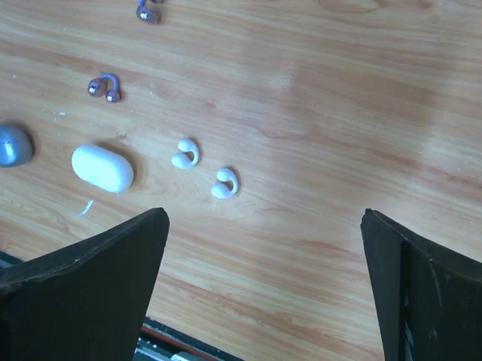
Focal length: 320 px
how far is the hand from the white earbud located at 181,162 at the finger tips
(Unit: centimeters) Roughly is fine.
around 17 cm

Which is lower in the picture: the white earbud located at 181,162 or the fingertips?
the fingertips

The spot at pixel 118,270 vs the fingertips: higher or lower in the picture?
lower

